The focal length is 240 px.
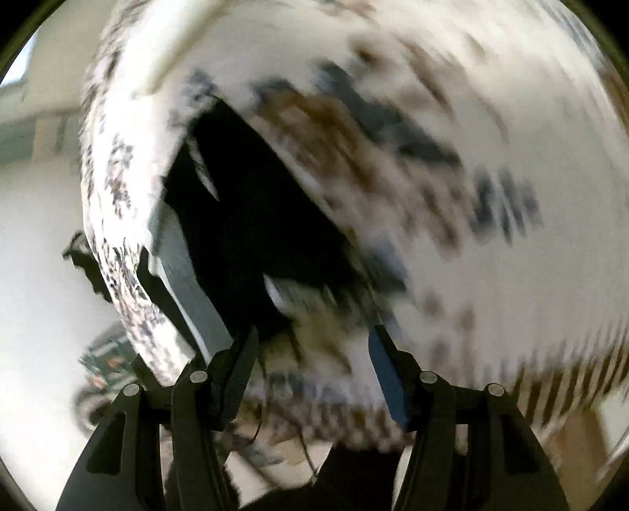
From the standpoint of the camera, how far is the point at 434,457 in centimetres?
4.0

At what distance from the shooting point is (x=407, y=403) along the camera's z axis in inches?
2.55
